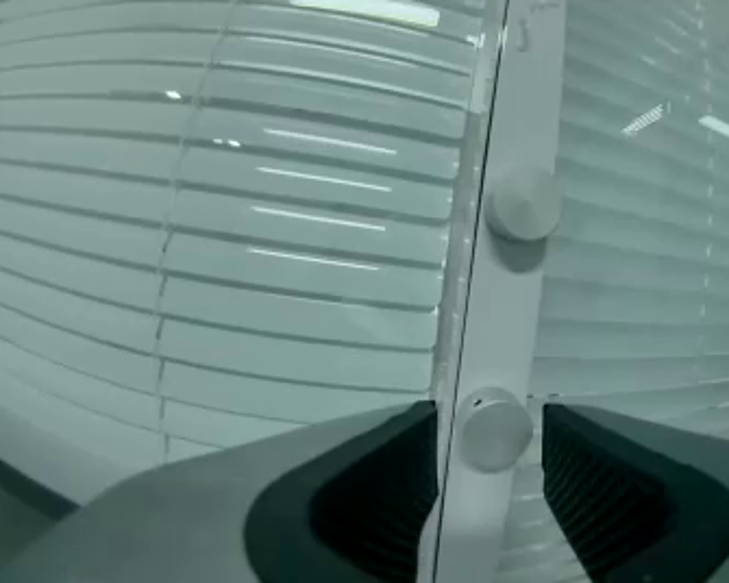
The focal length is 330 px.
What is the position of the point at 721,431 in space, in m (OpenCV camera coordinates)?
(0.248, 0.122, 0.144)

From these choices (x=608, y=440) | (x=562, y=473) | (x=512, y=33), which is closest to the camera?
(x=608, y=440)

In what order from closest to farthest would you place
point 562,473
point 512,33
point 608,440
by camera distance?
point 608,440, point 562,473, point 512,33

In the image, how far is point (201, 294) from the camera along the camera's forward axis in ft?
0.49

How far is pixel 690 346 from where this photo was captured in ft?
0.46

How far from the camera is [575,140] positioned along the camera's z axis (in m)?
0.13

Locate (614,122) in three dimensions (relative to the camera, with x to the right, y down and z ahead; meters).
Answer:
(0.132, -0.094, 0.130)

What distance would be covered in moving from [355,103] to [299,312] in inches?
3.64

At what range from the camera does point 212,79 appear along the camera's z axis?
0.451ft

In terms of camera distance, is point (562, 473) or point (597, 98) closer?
point (562, 473)

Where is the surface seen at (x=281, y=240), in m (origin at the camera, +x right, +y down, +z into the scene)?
(-0.035, -0.021, 0.144)

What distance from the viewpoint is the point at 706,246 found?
0.13 meters

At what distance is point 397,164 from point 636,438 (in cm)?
13.0

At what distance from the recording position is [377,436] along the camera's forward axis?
0.257ft

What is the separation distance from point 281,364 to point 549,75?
0.18 meters

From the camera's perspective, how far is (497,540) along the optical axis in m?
0.14

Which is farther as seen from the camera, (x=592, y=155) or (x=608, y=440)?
(x=592, y=155)

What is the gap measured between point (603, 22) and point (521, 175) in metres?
0.14

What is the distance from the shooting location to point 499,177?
0.394ft

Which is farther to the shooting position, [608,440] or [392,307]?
[392,307]

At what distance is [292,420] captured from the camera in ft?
0.50

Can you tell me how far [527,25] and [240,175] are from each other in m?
0.15

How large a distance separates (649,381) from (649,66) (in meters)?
0.21
